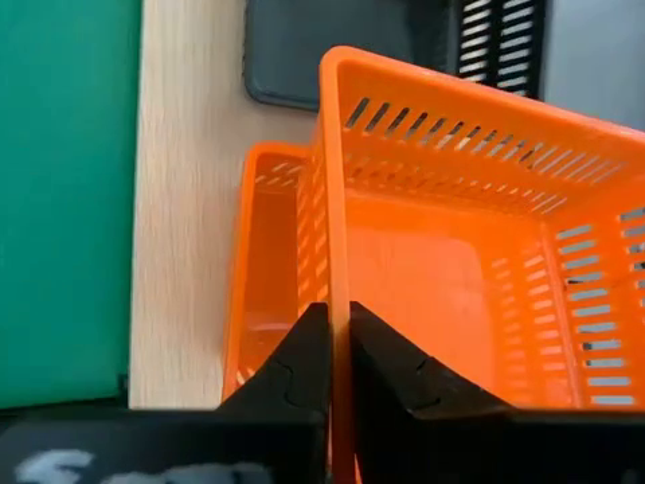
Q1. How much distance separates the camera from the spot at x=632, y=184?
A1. 18.6 cm.

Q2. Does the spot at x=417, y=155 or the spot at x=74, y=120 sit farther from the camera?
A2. The spot at x=74, y=120.

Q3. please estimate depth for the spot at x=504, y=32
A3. 22.9 cm.

